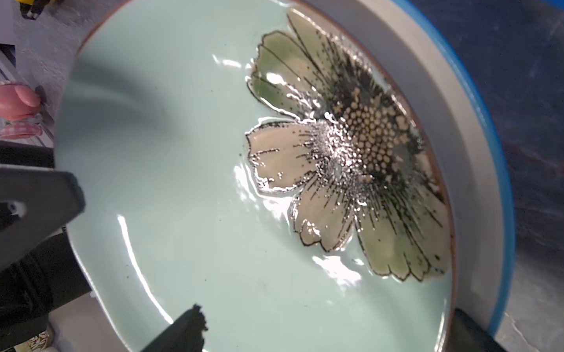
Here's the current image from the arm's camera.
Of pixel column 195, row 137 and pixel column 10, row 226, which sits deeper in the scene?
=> pixel column 195, row 137
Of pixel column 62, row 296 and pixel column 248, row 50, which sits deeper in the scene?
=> pixel column 62, row 296
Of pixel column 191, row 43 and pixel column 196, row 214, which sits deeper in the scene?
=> pixel column 196, row 214
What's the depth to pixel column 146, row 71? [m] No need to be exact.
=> 0.13
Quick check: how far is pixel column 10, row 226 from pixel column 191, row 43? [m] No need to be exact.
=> 0.09
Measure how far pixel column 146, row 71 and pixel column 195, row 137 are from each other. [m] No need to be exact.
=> 0.03
